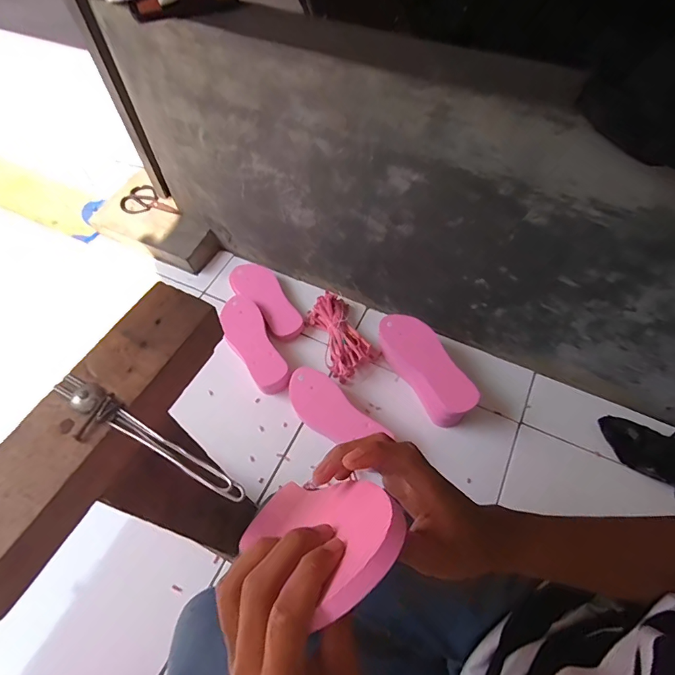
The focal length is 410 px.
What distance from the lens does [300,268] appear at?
1009mm

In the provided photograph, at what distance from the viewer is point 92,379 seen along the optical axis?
26.8 cm

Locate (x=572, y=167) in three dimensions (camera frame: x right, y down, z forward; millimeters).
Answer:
(298, -215, 517)

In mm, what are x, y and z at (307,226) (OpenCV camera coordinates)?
(-63, -234, 859)

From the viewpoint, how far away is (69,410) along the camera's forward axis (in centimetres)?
25.9

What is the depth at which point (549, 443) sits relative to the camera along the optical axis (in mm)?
790

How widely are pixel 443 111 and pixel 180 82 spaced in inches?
18.86

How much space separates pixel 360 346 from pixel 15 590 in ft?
2.254

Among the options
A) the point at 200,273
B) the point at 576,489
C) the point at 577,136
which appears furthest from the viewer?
the point at 200,273

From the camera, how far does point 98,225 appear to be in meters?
1.096

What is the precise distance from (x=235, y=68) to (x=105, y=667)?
1017 millimetres

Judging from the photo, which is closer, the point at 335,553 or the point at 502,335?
the point at 335,553

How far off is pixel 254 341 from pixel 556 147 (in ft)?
2.036

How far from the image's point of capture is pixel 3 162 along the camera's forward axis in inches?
56.24

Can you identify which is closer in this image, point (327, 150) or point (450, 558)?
point (450, 558)

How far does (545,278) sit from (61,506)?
700mm

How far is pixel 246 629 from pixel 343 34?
70.4 cm

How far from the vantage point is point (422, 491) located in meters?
0.264

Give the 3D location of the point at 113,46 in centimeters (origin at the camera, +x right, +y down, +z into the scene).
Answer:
(-40.2, -52.1, 73.0)

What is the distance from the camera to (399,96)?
0.569m

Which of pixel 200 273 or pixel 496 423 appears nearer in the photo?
pixel 496 423

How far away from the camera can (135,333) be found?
0.286 metres

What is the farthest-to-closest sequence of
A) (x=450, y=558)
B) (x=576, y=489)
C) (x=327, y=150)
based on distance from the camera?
(x=576, y=489) > (x=327, y=150) > (x=450, y=558)
